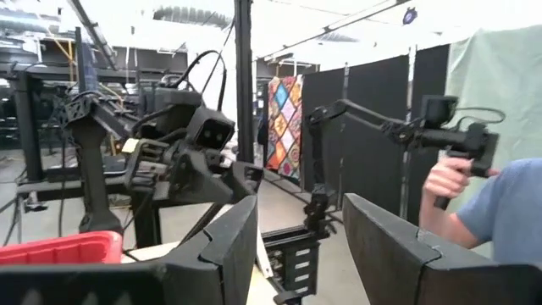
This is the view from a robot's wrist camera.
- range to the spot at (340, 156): 125.8 inches
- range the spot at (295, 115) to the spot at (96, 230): 128.3 inches
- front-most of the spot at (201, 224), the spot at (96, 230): the spot at (96, 230)
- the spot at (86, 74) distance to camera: 38.2 inches
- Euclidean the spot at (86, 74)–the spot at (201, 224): 28.7 inches
